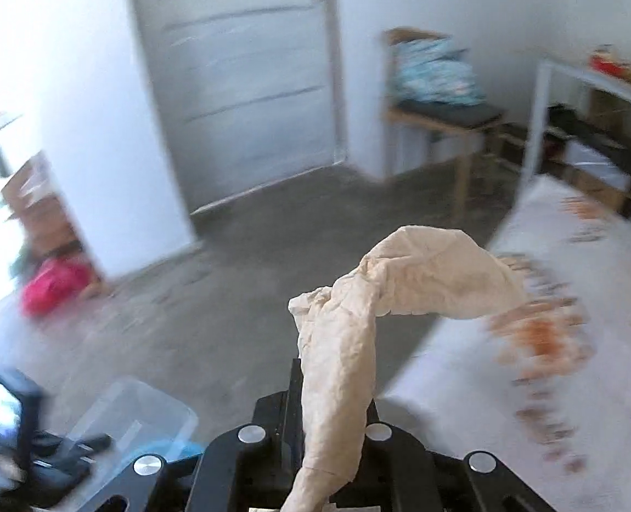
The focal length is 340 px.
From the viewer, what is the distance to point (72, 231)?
3.831 feet

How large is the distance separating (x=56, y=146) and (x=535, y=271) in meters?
1.204

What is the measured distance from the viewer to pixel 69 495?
166 mm

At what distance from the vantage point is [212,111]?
122.8 centimetres

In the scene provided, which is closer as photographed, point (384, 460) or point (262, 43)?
point (384, 460)

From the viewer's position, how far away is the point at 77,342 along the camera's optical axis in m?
0.909

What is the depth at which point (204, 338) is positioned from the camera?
902 millimetres

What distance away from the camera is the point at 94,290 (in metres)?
1.070

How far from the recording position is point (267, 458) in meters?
0.068

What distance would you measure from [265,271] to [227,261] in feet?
0.518

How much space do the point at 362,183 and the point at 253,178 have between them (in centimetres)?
49.6

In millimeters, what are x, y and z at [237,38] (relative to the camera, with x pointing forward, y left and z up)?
(1099, 299, 861)

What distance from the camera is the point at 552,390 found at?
0.234 metres

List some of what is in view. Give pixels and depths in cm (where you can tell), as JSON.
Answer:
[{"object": "pink bag", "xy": [51, 286], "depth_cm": 100.1}, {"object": "wooden chair", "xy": [435, 106], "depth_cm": 112.5}, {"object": "crumpled beige paper tissue", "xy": [386, 286]}, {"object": "container", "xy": [134, 413]}, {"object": "floral-cloth table", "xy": [589, 363], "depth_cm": 24.7}]

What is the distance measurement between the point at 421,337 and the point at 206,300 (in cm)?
65.3

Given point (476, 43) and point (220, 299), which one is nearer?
point (220, 299)

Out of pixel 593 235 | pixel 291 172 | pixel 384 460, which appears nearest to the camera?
pixel 384 460

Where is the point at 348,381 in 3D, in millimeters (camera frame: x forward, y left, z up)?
(73, -8, -29)
